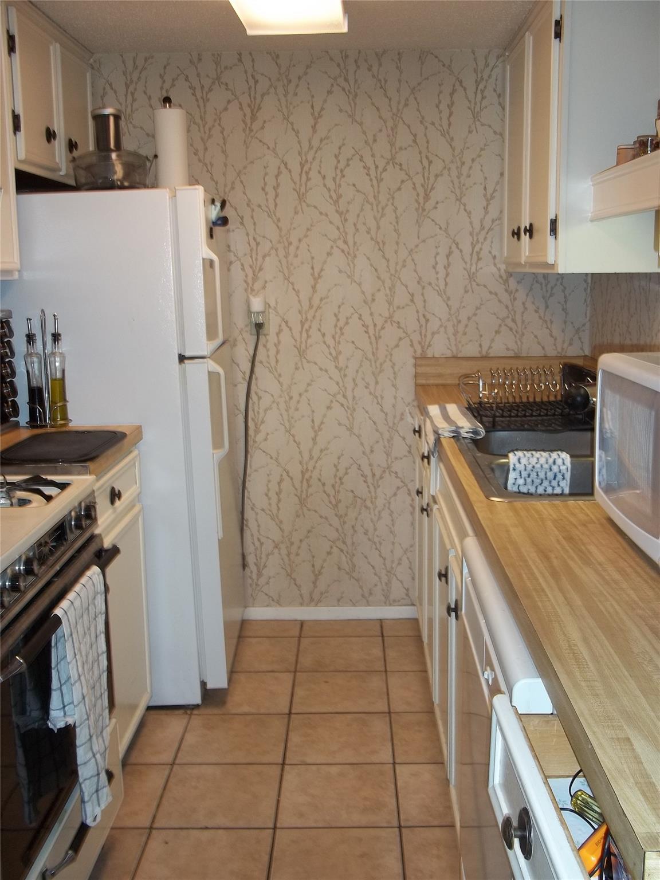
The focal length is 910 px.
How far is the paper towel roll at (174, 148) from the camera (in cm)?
298.9
